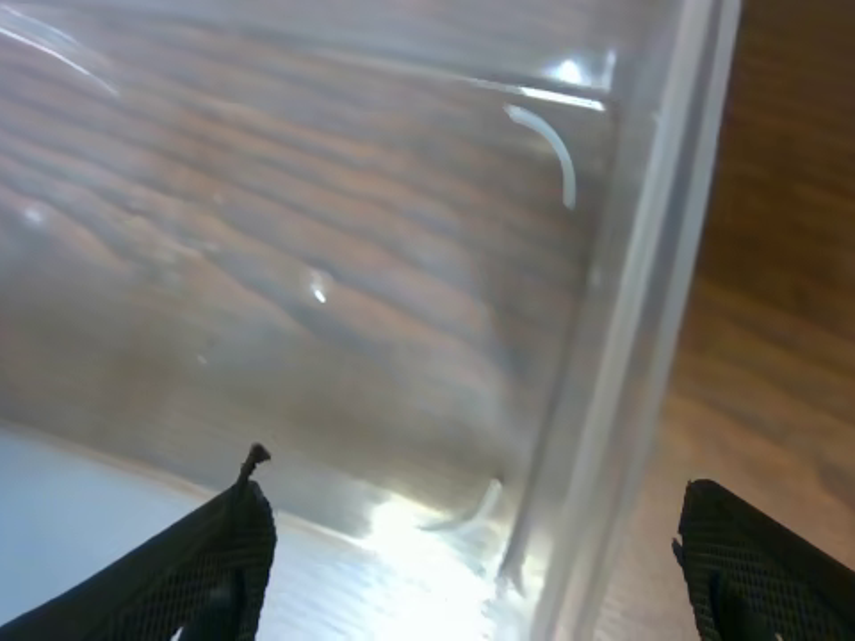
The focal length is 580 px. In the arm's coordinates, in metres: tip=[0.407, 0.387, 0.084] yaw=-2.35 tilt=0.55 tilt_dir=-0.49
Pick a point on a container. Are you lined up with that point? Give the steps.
Container: pixel (305, 223)
Going straight down, the gripper lands at: (522, 456)
Error right in the picture ≈ -0.075 m
Error up in the picture ≈ 0.078 m
Picture right, in the arm's axes = (cos(yaw), sin(yaw)) = (cos(-2.35), sin(-2.35)) = (-0.703, -0.711)
Picture up, in the arm's axes = (-sin(yaw), cos(yaw)) = (0.711, -0.703)
Move = error right × picture right + error up × picture up = -0.075 × (-0.703, -0.711) + 0.078 × (0.711, -0.703) = (0.108, -0.002) m
Target = tip + move = (0.407, 0.387) + (0.108, -0.002) = (0.515, 0.385) m
Distance to move = √(0.108² + (-0.002)²) = 0.108 m
Lined up (within 0.02 m)? 0.108 ≥ 0.02, so no
